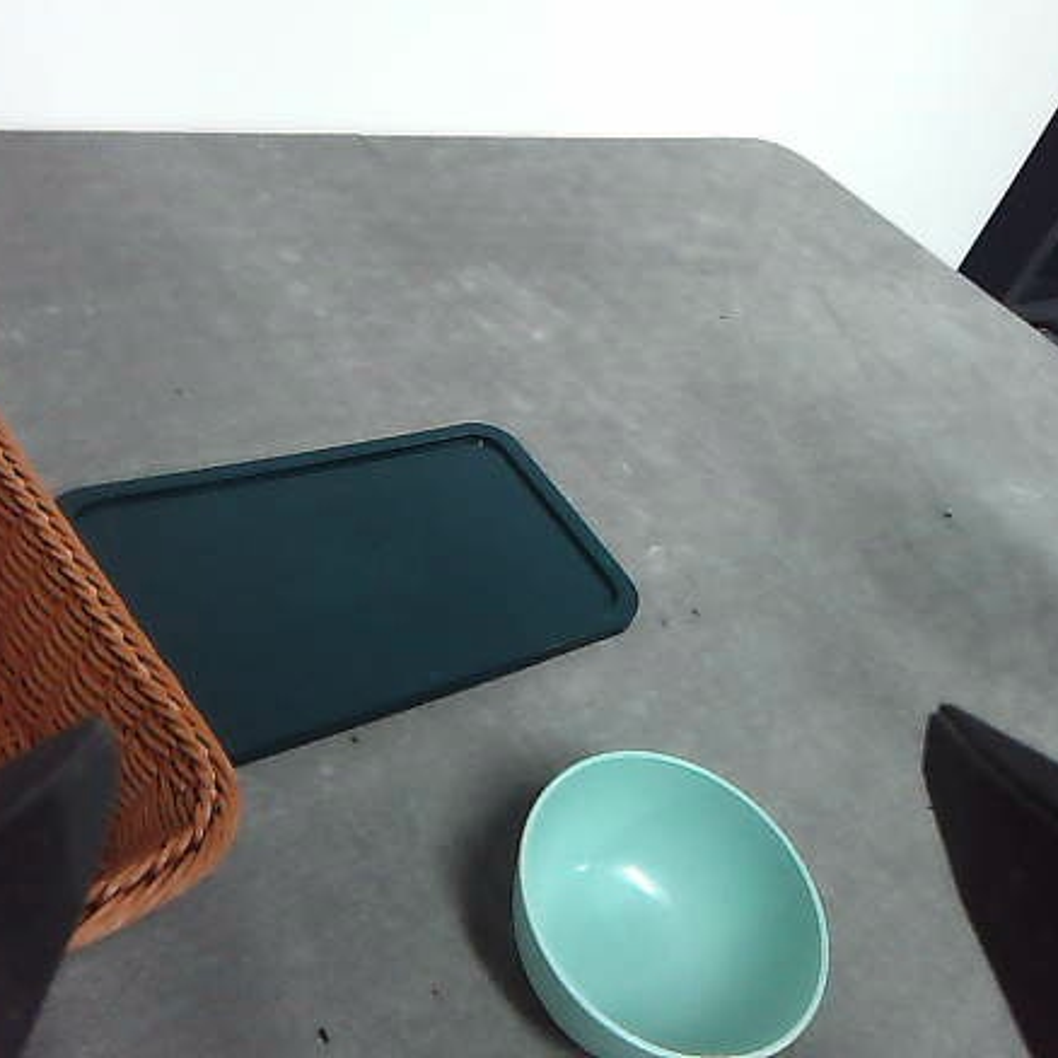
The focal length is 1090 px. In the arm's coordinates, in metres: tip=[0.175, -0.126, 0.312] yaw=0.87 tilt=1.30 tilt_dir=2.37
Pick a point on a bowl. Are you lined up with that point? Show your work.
Bowl: at (670, 907)
Spot straight below the gripper: below the picture
Gap right in the picture ~ 0.140 m
Gap up in the picture ~ 0.178 m
Picture right, in the arm's axes = (cos(yaw), sin(yaw)) = (cos(0.87), sin(0.87)) = (0.645, 0.764)
Picture up, in the arm's axes = (-sin(yaw), cos(yaw)) = (-0.764, 0.645)
Move = gap right * picture right + gap up * picture up = 0.140 * (0.645, 0.764) + 0.178 * (-0.764, 0.645) = (-0.046, 0.222) m
New position = tip + move = (0.175, -0.126) + (-0.046, 0.222) = (0.129, 0.096) m
Length of the move = sqrt((-0.046)**2 + 0.222**2) = 0.227 m
Lined up (within 0.02 m)? 0.227 >= 0.02, so no
